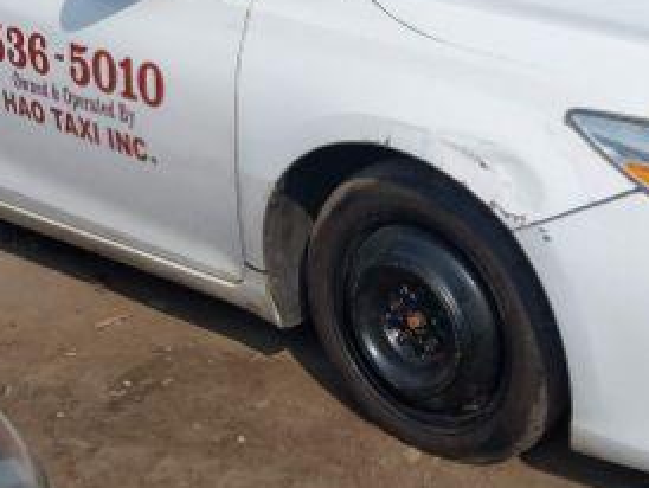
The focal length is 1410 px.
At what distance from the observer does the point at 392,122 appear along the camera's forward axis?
3.01m

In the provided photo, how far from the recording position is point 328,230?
3279 millimetres

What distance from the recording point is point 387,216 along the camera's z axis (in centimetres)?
312

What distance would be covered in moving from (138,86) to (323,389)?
3.02ft

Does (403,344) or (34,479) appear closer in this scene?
(34,479)

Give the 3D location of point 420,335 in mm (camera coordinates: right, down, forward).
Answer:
(217, 204, 3191)

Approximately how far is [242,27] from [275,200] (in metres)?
0.42

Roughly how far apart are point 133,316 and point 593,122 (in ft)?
6.14

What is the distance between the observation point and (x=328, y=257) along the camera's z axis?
3.30 meters

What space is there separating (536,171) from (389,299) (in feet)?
1.88

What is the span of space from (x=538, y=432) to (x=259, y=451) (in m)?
0.75

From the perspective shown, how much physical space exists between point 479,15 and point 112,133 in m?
1.14

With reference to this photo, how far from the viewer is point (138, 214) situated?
12.3ft

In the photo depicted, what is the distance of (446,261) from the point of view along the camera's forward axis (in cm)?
303

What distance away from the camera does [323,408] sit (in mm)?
3620

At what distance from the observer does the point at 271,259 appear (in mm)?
3441

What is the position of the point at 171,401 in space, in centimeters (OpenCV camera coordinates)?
(-40, 41, 372)

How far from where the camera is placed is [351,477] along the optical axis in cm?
331

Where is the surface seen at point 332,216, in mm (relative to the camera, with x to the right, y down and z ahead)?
(20, -64, 3255)
